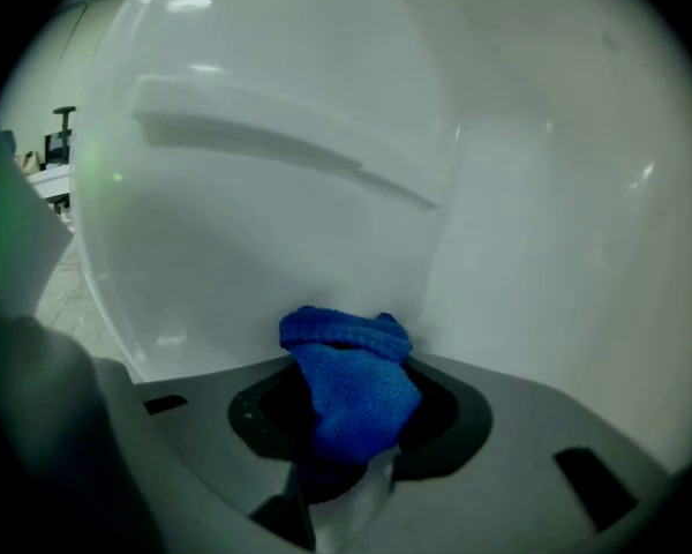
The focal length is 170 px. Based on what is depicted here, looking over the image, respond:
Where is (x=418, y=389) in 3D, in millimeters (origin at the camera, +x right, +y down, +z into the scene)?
(31, 51, 67)

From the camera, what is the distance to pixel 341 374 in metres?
0.06

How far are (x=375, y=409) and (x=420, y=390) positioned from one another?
0.03 m

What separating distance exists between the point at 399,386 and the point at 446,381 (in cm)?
2.1

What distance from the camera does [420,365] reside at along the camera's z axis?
7.5 cm

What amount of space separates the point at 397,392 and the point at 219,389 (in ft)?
0.23

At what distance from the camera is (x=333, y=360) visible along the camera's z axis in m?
0.07

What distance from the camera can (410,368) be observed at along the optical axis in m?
0.08

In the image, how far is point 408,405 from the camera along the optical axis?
0.06 m

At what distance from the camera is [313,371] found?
0.07 metres

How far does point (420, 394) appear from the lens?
0.212ft

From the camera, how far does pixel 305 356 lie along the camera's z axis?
71mm

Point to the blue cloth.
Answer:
(351, 386)

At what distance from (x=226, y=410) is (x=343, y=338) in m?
0.05

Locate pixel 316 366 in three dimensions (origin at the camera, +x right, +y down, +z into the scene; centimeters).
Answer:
(-1.2, 3.7, 6.7)
